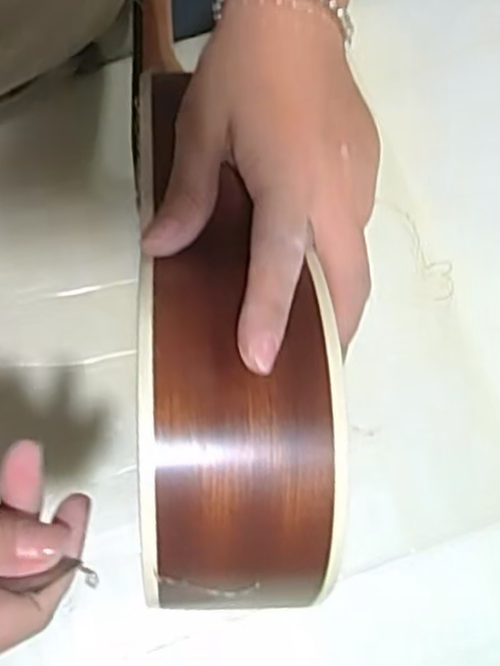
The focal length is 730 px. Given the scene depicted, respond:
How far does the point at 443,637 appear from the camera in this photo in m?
0.398

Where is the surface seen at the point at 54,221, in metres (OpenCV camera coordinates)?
(-0.115, -0.064, 0.422)

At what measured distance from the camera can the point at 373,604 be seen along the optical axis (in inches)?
15.80

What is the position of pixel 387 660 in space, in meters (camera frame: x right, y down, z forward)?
(0.072, 0.175, 0.394)

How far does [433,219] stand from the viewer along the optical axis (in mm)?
448

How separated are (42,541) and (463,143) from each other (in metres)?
0.349

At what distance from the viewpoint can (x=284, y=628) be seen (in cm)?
39.3

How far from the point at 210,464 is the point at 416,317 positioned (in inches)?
9.48

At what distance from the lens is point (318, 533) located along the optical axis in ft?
0.791

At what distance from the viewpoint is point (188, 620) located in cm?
38.9

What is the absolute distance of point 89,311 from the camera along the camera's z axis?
1.363 feet

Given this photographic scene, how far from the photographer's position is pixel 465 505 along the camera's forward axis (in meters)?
0.417

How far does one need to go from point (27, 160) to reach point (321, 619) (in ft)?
1.015

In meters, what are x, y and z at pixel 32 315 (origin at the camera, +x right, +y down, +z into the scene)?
(-0.125, -0.009, 0.410)

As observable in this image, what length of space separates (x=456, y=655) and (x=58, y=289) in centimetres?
29.5

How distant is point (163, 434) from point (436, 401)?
0.239 meters

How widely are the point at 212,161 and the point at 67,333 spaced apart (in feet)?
0.568

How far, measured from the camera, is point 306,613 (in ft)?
1.306
